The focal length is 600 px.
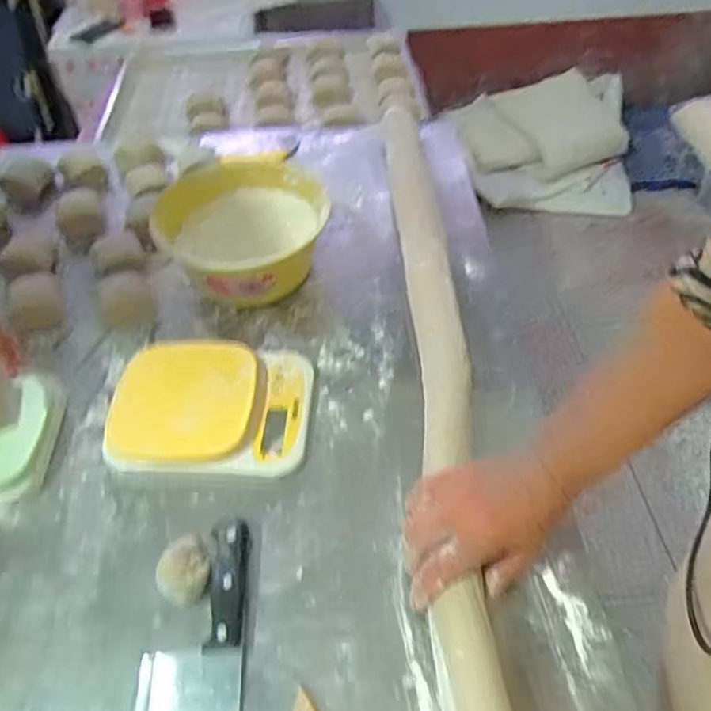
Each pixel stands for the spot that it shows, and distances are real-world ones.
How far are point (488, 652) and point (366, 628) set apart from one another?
3.99 inches

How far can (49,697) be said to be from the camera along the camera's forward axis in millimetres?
462

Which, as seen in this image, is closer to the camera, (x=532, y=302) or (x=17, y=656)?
(x=17, y=656)

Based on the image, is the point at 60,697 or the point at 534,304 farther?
the point at 534,304

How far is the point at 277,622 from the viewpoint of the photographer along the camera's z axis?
1.609 feet

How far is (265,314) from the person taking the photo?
0.717m

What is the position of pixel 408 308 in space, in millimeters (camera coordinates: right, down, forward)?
(61, -53, 683)

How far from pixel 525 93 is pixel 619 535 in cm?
161.9

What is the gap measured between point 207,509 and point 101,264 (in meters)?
0.393

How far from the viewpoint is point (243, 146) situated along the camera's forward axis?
972mm

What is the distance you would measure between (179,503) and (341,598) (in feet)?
0.574

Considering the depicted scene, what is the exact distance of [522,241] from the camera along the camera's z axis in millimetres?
1914

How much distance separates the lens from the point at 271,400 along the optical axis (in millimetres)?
625

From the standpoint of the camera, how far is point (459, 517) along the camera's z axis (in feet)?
1.553

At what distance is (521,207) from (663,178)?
0.542 m

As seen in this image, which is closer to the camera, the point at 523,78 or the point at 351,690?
the point at 351,690

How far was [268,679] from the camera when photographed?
460mm

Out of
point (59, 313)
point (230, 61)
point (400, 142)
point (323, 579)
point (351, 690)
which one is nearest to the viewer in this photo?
point (351, 690)

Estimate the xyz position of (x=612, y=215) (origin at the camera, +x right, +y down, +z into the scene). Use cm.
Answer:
(86.7, -47.1, 203.3)

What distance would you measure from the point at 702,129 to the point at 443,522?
1.760 metres

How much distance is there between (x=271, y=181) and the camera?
791 millimetres

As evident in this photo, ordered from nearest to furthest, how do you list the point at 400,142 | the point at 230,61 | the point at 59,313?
the point at 59,313
the point at 400,142
the point at 230,61

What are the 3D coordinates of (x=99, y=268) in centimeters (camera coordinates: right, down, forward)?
(-33.3, -11.3, 78.3)
